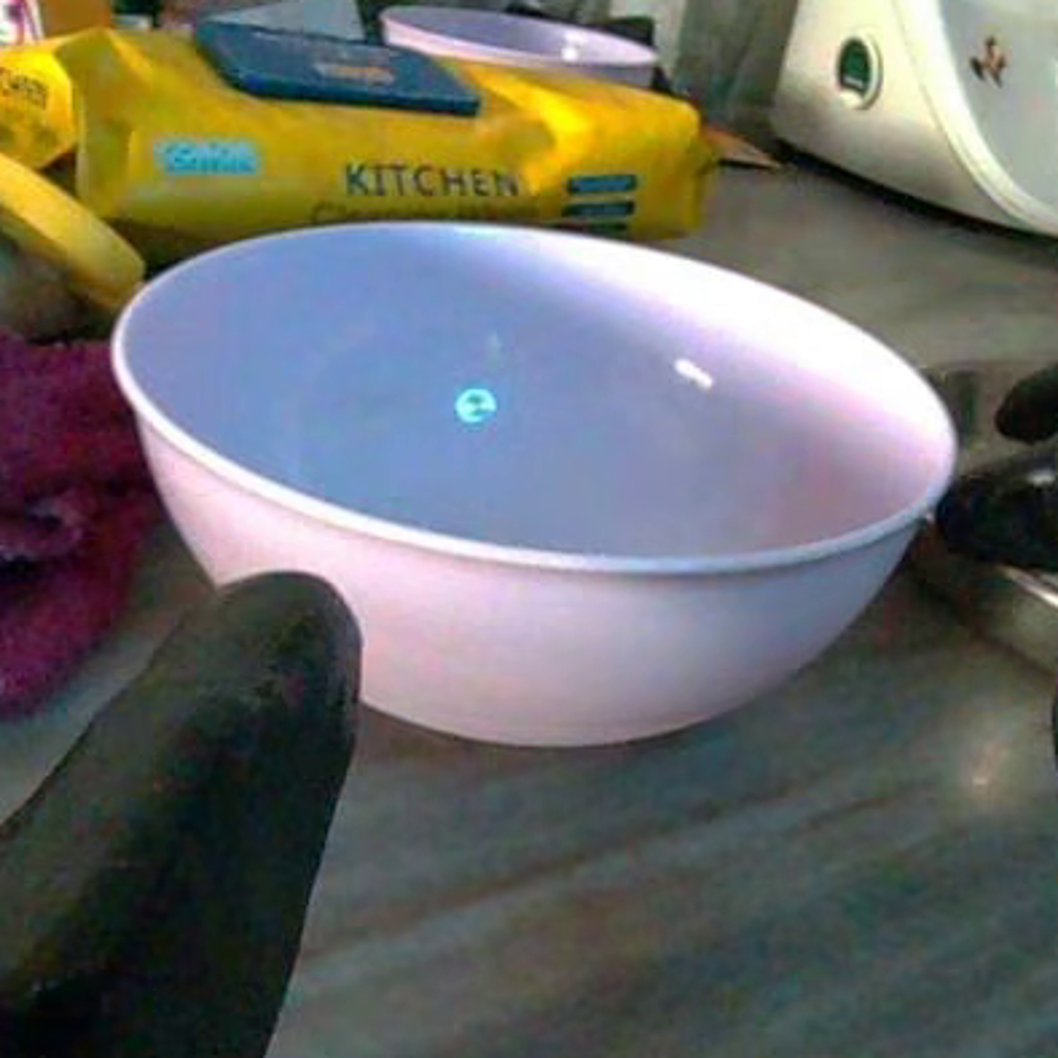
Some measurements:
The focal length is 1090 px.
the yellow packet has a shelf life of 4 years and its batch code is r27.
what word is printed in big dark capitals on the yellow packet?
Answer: it says kitchen in dark capital letters.
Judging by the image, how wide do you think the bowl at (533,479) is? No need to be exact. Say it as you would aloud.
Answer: One hundred nine millimetres.
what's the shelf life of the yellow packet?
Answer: 4 years
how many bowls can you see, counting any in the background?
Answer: there are two bowls, one up front and one partly hidden at the back.
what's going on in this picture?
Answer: a pale pink bowl sits tilted on a streaky grey counter between dark gripper fingers, with a yellow packet, a purple cloth and a whitish appliance around it.
